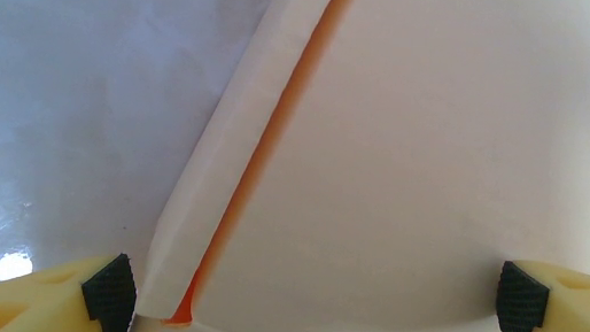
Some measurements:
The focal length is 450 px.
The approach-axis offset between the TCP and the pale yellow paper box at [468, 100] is 2.1 centimetres.
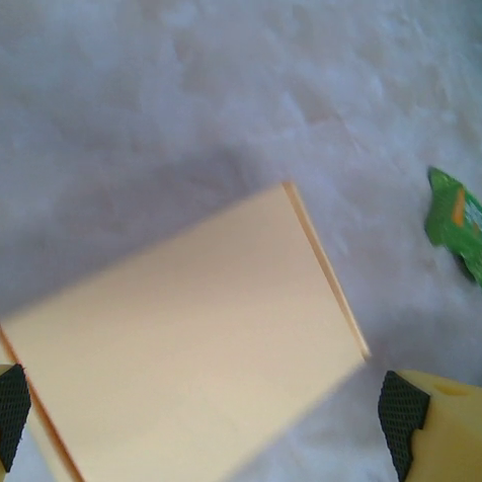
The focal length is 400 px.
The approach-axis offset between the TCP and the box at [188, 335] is 6.5 centimetres.
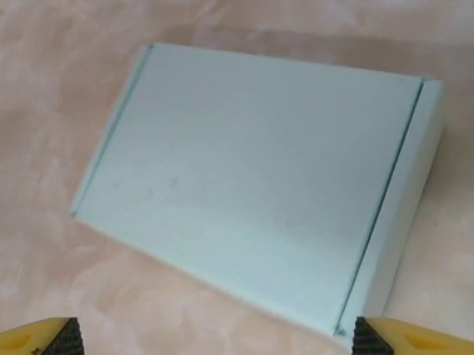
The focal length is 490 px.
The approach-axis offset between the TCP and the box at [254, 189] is 10.9 centimetres.
